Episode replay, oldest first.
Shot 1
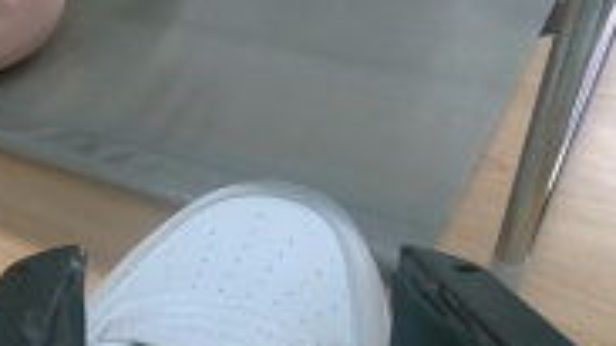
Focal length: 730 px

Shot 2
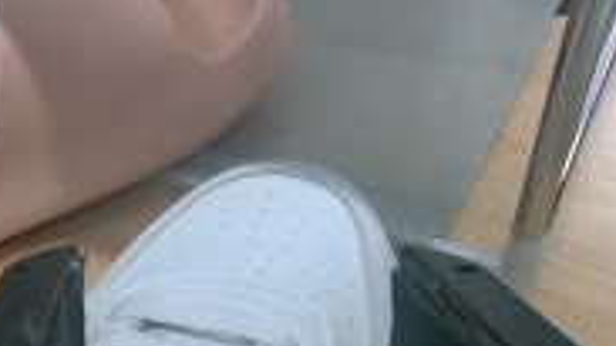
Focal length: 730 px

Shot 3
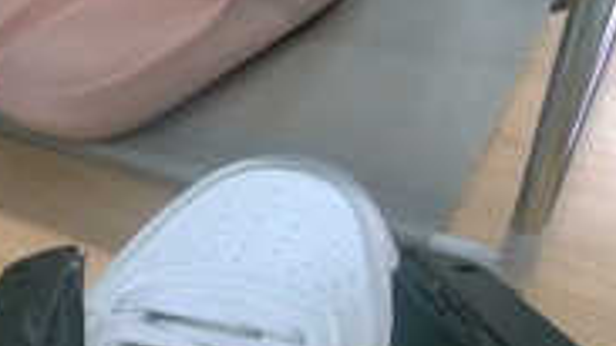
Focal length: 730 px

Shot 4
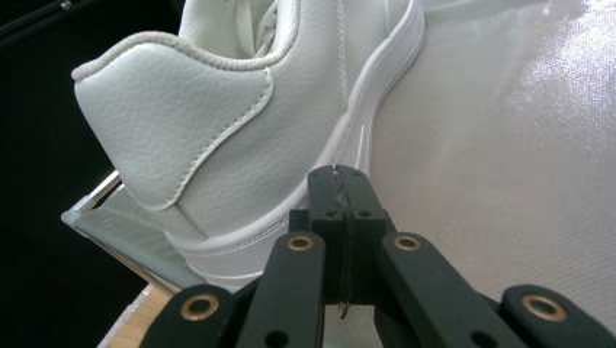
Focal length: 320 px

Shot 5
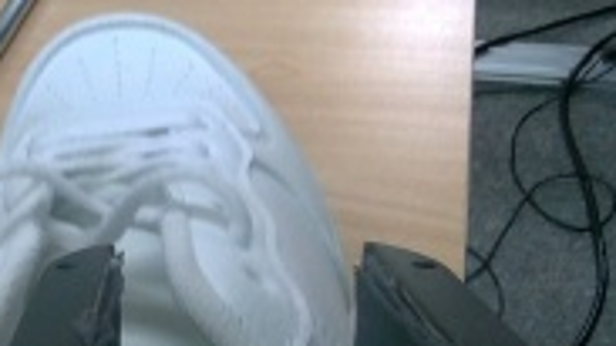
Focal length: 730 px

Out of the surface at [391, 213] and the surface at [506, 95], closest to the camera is the surface at [391, 213].
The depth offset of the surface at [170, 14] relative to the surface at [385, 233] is 8.9 centimeters.
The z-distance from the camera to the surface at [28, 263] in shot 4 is 94.2 centimeters.
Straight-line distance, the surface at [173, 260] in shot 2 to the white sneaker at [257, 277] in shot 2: 2.5 centimeters.
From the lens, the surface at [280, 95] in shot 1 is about 37.2 centimeters away.
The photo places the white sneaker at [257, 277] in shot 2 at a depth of 19.4 centimeters.
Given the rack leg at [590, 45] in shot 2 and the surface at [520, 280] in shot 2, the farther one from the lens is the surface at [520, 280] in shot 2.
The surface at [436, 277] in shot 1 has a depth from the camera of 9.7 centimeters.
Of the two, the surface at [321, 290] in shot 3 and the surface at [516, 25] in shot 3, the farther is the surface at [516, 25] in shot 3.
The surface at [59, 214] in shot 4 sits 98.3 centimeters from the camera.
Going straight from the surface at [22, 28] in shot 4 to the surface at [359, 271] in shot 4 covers 115.3 centimeters.
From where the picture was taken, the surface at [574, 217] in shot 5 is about 109.9 centimeters away.
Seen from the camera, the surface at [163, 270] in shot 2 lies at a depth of 19.6 centimeters.
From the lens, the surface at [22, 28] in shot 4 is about 83.6 centimeters away.
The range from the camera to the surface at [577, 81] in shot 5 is 128.1 centimeters.
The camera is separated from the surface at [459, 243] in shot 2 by 28.1 centimeters.
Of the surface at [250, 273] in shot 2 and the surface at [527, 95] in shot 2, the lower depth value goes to the surface at [250, 273] in shot 2.
